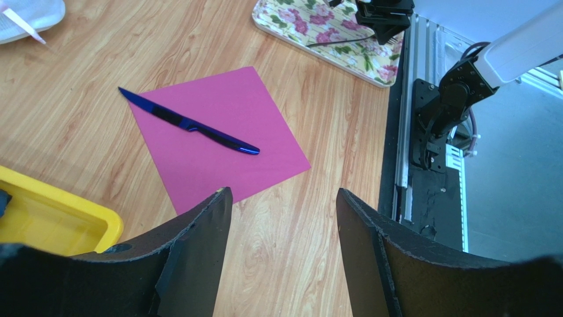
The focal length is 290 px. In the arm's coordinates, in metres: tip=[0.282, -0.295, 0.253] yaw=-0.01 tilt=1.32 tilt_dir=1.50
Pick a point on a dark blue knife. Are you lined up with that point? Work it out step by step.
Dark blue knife: at (188, 123)
Going straight down, the gripper lands at: (238, 254)
Offset right in the picture ≈ -0.087 m
Offset up in the picture ≈ 0.172 m
Picture right, in the arm's axes = (cos(yaw), sin(yaw)) = (cos(-0.01), sin(-0.01)) = (1.000, -0.010)
Picture up, in the arm's axes = (-sin(yaw), cos(yaw)) = (0.010, 1.000)
Move = offset right × picture right + offset up × picture up = -0.087 × (1.000, -0.010) + 0.172 × (0.010, 1.000) = (-0.085, 0.173) m
Target = tip + move = (0.282, -0.295) + (-0.085, 0.173) = (0.197, -0.122) m
Distance to move = √((-0.085)² + 0.173²) = 0.193 m
Lined up (within 0.02 m)? 0.193 ≥ 0.02, so no
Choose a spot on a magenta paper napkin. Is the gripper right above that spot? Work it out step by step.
Magenta paper napkin: at (246, 112)
Going straight down, the gripper lands at: (238, 254)
Offset right in the picture ≈ -0.007 m (measured in the arm's xy plane; from this camera angle, the point appears right of the landing spot)
Offset up in the picture ≈ 0.211 m
Picture right, in the arm's axes = (cos(yaw), sin(yaw)) = (cos(-0.01), sin(-0.01)) = (1.000, -0.010)
Picture up, in the arm's axes = (-sin(yaw), cos(yaw)) = (0.010, 1.000)
Move = offset right × picture right + offset up × picture up = -0.007 × (1.000, -0.010) + 0.211 × (0.010, 1.000) = (-0.005, 0.211) m
Target = tip + move = (0.282, -0.295) + (-0.005, 0.211) = (0.277, -0.084) m
Distance to move = √((-0.005)² + 0.211²) = 0.211 m
Lined up (within 0.02 m)? 0.211 ≥ 0.02, so no
